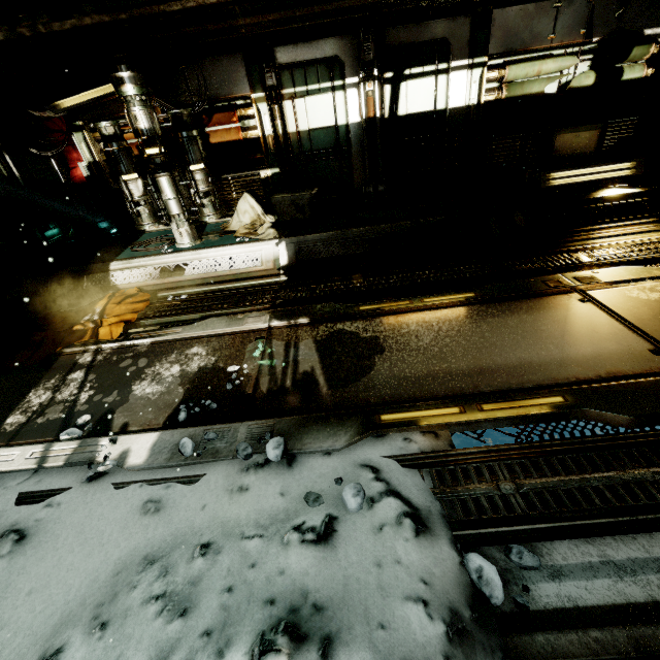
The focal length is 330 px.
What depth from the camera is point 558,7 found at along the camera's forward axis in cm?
527

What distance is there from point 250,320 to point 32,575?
2766mm

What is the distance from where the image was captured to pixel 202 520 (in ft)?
6.61

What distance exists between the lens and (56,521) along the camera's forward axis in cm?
216

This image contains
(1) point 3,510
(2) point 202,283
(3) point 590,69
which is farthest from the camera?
(3) point 590,69

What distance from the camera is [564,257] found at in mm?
4516

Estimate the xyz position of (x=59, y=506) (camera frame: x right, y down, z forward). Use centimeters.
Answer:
(-184, 120, 225)

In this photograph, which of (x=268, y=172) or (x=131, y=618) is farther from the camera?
(x=268, y=172)

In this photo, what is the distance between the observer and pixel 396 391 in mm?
2809

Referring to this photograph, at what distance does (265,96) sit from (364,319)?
4707 millimetres

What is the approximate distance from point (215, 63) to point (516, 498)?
7.22 m

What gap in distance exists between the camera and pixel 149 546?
1.92m

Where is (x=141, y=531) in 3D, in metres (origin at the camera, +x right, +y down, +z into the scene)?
(-1.15, 1.23, 2.01)

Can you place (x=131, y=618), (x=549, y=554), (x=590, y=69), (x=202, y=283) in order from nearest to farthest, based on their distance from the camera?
(x=131, y=618), (x=549, y=554), (x=202, y=283), (x=590, y=69)

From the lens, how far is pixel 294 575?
1.54 meters

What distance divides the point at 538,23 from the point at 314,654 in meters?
8.20

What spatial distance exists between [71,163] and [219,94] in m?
4.61

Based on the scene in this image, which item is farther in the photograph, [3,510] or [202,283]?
[202,283]

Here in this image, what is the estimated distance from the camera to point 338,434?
246cm

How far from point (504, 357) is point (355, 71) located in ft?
18.0

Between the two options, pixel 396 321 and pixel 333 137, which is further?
pixel 333 137

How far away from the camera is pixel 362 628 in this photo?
1327 millimetres

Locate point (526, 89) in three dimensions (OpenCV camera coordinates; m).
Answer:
(3.46, -4.24, 5.82)
